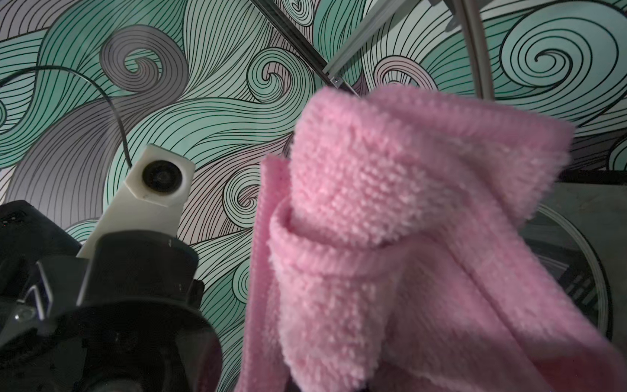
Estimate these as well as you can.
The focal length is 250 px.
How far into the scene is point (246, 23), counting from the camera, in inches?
Approx. 25.9 inches.

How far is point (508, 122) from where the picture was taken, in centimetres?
Approx. 6.0 centimetres.

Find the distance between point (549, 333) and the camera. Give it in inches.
Approx. 2.8 inches.

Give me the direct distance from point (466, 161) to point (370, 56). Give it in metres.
Approx. 0.571 metres.

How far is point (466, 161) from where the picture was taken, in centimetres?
Approx. 6.4 centimetres.

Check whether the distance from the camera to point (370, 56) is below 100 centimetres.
Yep.

